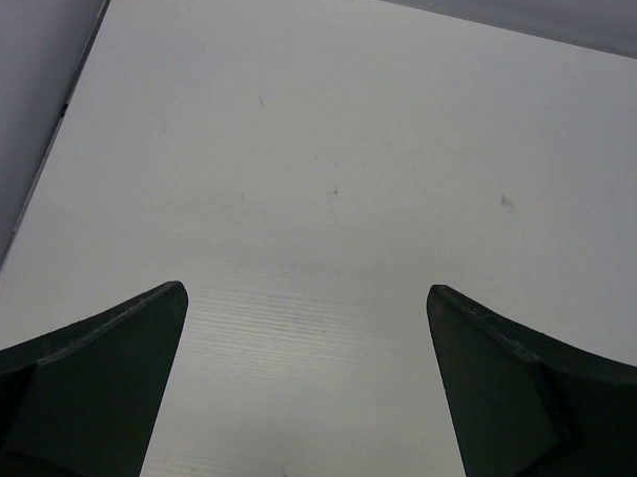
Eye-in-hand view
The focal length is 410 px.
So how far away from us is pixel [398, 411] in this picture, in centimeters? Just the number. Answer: 36.4
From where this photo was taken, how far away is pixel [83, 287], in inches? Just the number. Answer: 14.4
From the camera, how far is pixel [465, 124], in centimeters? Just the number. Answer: 48.0
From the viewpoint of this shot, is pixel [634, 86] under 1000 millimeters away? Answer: yes
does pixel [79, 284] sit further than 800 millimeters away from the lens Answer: no
